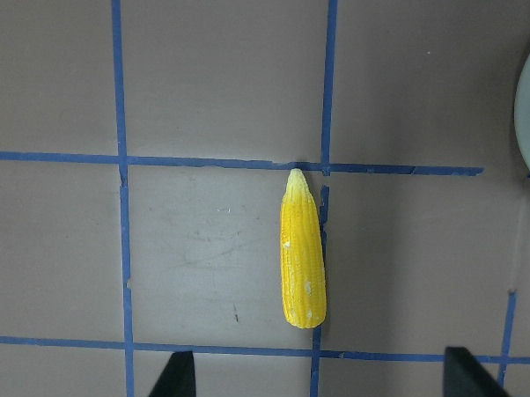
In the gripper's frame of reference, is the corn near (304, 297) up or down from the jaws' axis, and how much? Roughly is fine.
down 3 inches
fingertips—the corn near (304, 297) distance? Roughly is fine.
12 inches
